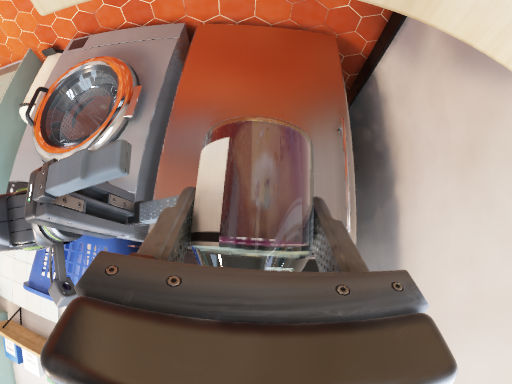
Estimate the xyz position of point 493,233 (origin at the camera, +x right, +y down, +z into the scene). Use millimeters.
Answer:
(485, 85, 345)

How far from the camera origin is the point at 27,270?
1027 mm

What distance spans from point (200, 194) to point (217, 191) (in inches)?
0.55

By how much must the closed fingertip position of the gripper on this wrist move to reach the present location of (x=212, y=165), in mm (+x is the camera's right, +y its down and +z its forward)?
(-21, -22, -37)

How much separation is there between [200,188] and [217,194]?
0.052 feet

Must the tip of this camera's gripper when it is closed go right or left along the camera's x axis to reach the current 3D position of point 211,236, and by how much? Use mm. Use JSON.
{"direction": "left", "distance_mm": 19}

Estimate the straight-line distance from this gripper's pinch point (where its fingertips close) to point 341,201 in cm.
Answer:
53.3

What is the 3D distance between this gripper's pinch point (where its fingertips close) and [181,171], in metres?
0.524

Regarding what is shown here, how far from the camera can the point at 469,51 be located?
38.2cm

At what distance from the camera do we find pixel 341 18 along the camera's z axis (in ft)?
2.533

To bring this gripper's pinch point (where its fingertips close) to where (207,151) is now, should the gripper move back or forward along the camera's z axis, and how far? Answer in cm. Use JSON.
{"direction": "back", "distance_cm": 2.9}

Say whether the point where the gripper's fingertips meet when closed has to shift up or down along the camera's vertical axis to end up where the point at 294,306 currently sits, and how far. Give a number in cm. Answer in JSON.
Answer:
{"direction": "down", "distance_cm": 2.2}

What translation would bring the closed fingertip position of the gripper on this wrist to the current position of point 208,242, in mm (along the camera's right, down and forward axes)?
(-21, 15, -48)

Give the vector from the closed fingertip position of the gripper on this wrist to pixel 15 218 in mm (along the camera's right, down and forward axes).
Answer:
(-269, 21, 26)

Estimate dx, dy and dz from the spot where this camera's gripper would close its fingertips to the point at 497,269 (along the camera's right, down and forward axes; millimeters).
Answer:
(482, 145, 154)

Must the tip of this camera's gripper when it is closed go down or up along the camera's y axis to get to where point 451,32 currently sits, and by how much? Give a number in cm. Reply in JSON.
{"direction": "up", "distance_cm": 9.3}

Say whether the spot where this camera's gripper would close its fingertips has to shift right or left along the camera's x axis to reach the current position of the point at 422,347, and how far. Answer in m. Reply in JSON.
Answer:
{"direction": "right", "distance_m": 0.046}

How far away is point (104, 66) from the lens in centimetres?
71.0

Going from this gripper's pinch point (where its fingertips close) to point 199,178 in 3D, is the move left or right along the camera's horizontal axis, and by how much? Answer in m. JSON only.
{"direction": "left", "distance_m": 0.029}

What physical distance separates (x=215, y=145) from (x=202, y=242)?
0.051 meters
